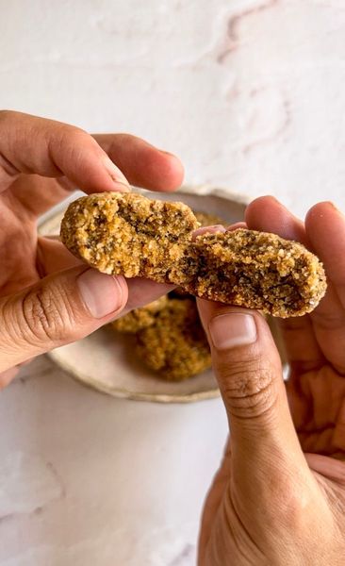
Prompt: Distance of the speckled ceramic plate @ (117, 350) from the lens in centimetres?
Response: 39.1 cm

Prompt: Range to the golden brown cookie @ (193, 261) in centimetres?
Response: 28.5 cm

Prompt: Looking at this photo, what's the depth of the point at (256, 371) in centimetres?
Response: 28.1 cm

